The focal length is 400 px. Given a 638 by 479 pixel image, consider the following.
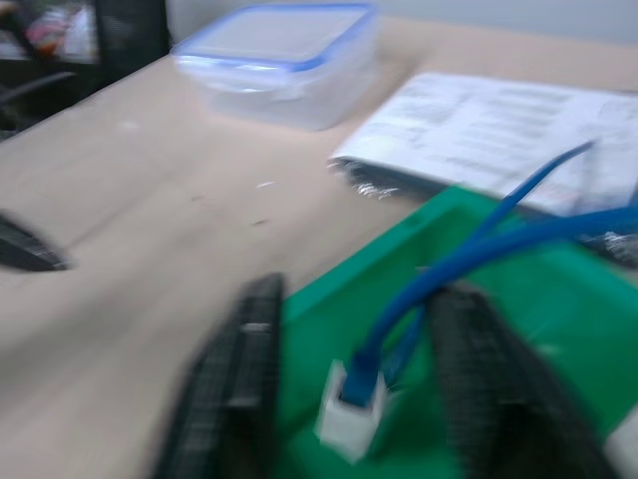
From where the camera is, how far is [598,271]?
0.524ft

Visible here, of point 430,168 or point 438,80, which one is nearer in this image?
point 430,168

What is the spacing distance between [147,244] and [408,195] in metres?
0.221

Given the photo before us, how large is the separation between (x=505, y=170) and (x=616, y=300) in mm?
131

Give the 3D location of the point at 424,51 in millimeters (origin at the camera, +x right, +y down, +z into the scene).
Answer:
(131, -223, 463)

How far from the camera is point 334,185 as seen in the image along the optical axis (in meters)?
0.334

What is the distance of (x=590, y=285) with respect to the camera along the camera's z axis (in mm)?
159

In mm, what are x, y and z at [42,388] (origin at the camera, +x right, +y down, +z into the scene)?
(-177, 98, 254)

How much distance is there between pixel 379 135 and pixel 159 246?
20.6cm

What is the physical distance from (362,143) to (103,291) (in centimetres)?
23.7

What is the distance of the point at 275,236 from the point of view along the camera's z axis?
30.7cm

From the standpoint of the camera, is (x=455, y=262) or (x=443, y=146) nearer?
(x=455, y=262)

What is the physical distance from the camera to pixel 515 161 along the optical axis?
26.8cm

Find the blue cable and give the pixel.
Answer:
(469, 254)

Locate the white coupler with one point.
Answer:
(349,420)

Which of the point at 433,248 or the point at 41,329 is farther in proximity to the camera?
the point at 41,329

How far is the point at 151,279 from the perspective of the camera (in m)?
0.303

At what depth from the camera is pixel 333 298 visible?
17.1 cm

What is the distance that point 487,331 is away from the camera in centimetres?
7.3
